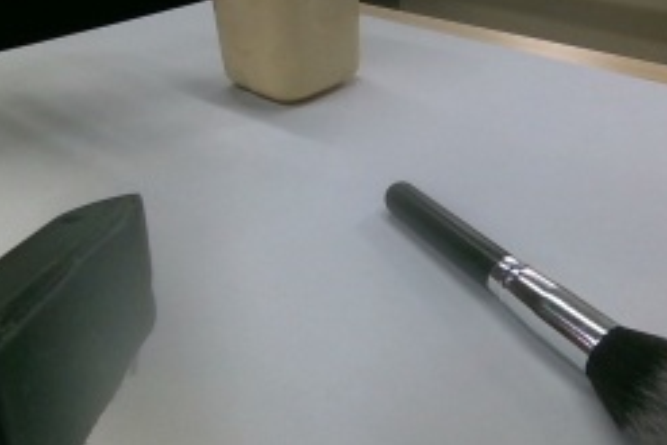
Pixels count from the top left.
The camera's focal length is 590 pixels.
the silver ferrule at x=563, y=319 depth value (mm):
203
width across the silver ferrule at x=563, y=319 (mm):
17
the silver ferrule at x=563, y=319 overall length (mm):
47
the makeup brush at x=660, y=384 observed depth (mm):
168
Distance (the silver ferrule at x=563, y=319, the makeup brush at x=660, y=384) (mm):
40
